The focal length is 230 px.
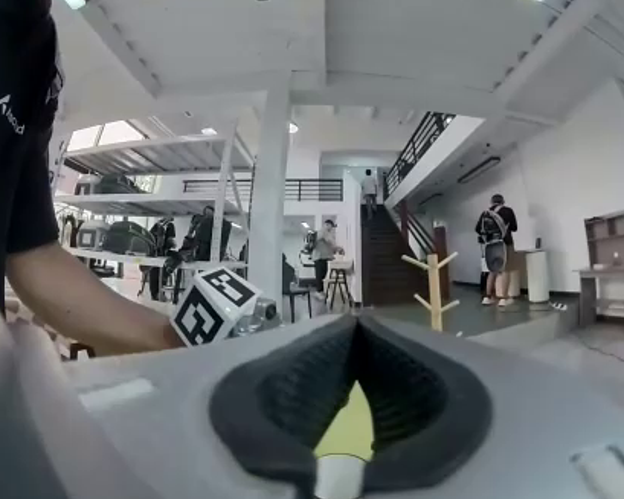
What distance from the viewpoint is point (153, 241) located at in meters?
2.019

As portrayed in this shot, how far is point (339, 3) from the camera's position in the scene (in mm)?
1200

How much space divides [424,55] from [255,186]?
84.16 inches

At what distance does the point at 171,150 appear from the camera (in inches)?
69.47

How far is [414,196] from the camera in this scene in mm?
5399

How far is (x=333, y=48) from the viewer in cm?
169.4

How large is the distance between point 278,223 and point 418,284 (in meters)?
3.518

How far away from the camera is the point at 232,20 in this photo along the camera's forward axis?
1.424 m

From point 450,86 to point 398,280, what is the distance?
3.598m

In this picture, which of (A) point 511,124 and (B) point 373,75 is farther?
(A) point 511,124

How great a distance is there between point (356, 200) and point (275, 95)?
96.75 inches

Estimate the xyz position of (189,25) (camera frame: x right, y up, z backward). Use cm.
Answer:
(-126.0, 193.6, -144.1)

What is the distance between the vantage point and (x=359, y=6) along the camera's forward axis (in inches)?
47.26

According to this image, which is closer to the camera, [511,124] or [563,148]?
[563,148]

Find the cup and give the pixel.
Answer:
(336, 486)

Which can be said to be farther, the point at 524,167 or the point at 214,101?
the point at 524,167

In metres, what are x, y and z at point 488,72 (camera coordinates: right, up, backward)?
(1.901, 1.895, -1.565)

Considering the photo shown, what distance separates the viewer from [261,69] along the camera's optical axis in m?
2.057
